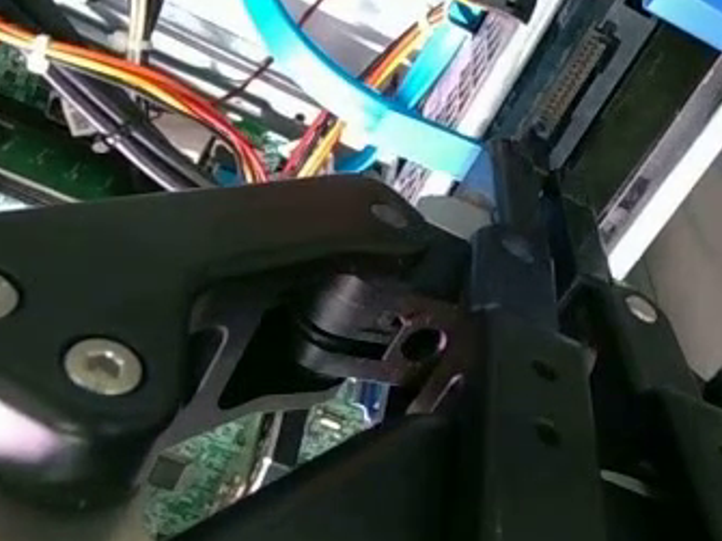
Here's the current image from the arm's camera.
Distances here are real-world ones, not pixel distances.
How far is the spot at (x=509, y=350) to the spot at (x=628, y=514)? 0.8 inches
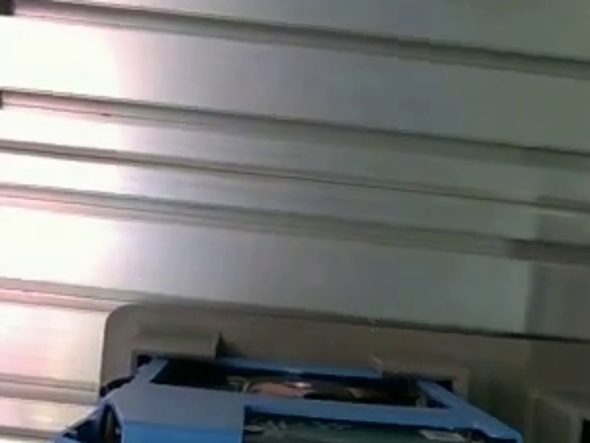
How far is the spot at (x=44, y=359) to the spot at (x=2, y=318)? 1.0 inches
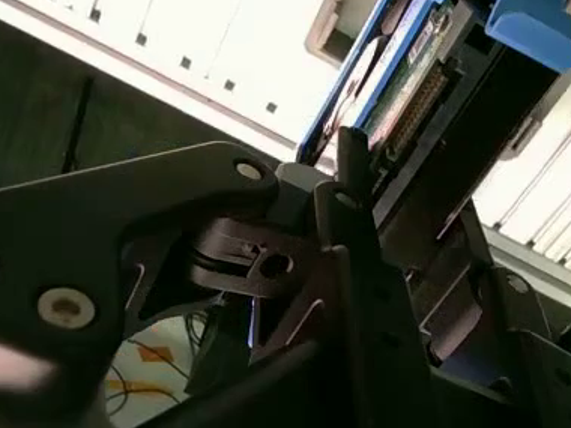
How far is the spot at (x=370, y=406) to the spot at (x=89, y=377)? 1.3 inches
